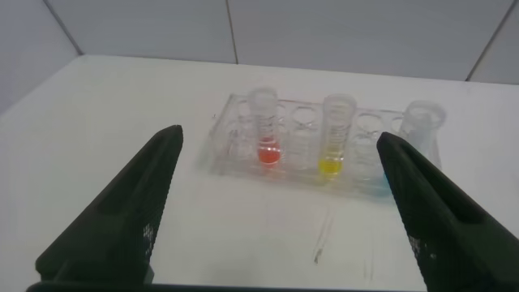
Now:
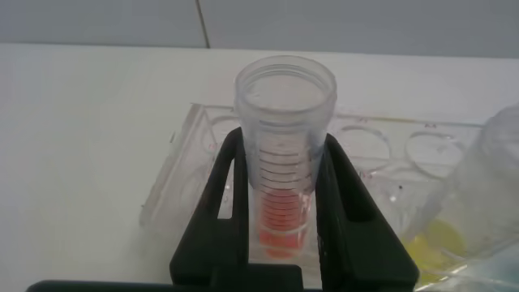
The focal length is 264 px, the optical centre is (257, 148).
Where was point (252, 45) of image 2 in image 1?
[262, 63]
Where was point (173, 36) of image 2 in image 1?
[212, 57]
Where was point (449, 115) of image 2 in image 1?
[374, 110]
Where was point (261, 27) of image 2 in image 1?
[268, 53]
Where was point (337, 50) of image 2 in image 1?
[316, 69]
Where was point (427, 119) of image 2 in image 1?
[361, 112]
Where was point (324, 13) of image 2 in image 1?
[306, 46]
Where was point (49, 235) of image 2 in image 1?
hidden
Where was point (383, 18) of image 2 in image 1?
[342, 50]
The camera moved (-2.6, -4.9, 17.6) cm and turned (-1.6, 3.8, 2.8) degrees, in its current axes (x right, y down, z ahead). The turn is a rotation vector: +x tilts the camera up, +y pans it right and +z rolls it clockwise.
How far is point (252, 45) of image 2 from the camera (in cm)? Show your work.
Match in image 1: (262, 63)
Lens distortion: small
Corrected for the turn = (262, 63) rotated by (1.6, -3.8, -2.8) degrees = (240, 55)
Shift in x = 240 - 252 = -12 px
Pixels from centre = 240 - 257 = -17 px
Depth = (focal length · move right - pixels from centre · move ahead) / shift = (264 · (-2.6) - (-17) · 17.6) / (-12) = (-686.4 - (-299.2)) / (-12) = -387.2 / (-12) = 32.3 cm
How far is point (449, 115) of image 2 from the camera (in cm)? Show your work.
Match in image 1: (374, 110)
Lens distortion: small
Corrected for the turn = (374, 110) rotated by (1.6, -3.8, -2.8) degrees = (352, 98)
Shift in x = 352 - 449 = -97 px
Pixels from centre = 352 - 257 = 95 px
Depth = (focal length · move right - pixels from centre · move ahead) / shift = (264 · (-2.6) - 95 · 17.6) / (-97) = (-686.4 - 1672) / (-97) = -2358.4 / (-97) = 24.3 cm
